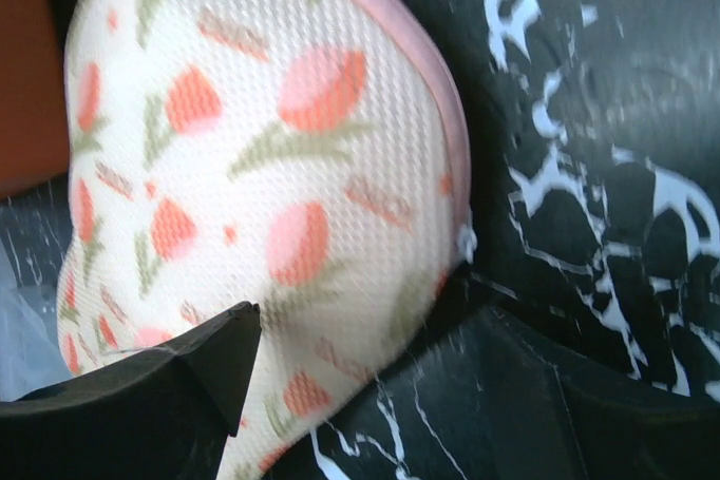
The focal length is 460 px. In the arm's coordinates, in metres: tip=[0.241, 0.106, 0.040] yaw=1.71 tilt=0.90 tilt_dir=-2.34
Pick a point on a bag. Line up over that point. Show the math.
Bag: pixel (257, 190)
Where the gripper would land: (364, 311)
Gap right in the picture ≈ -0.026 m
Gap up in the picture ≈ 0.039 m
Picture right, in the arm's axes = (cos(yaw), sin(yaw)) = (cos(1.71), sin(1.71)) = (-0.139, 0.990)
Picture up, in the arm's axes = (-sin(yaw), cos(yaw)) = (-0.990, -0.139)
Move = gap right × picture right + gap up × picture up = -0.026 × (-0.139, 0.990) + 0.039 × (-0.990, -0.139) = (-0.035, -0.031) m
New position = tip + move = (0.241, 0.106) + (-0.035, -0.031) = (0.206, 0.075) m
Length of the move = √((-0.035)² + (-0.031)²) = 0.047 m
Lined up before moving (within 0.02 m)? 0.047 ≥ 0.02, so no
